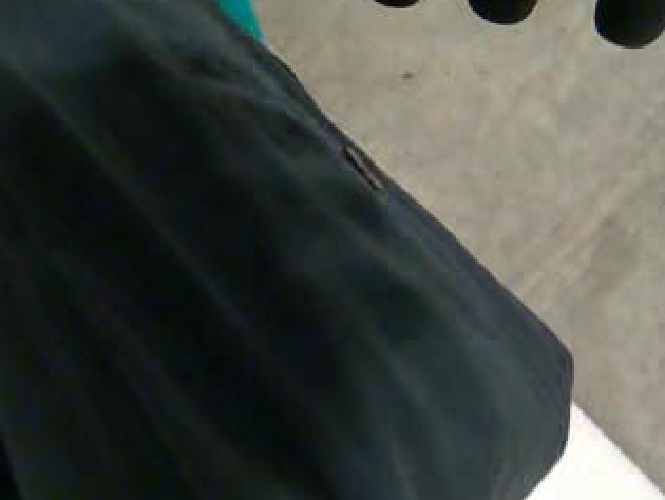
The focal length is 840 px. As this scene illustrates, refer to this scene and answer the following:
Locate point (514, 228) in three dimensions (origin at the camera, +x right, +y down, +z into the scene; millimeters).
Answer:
(148, -16, 706)

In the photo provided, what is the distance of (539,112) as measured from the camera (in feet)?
2.329

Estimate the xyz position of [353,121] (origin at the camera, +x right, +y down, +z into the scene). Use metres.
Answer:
(0.018, -0.119, 0.788)

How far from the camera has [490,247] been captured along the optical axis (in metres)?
0.712

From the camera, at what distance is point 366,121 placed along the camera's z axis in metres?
0.783

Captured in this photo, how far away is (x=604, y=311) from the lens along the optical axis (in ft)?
2.177

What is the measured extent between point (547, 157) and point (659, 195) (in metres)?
0.091

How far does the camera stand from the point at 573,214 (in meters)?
0.685

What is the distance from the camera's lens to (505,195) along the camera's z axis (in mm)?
713

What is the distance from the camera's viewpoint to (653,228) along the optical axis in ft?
2.155

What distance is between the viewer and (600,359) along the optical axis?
66.0 centimetres

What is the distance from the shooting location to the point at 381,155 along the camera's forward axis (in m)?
0.771

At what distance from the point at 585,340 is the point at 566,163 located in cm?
14.3

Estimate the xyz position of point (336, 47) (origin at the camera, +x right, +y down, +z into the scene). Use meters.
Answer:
(0.003, -0.192, 0.809)

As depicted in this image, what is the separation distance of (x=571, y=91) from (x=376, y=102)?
171 mm
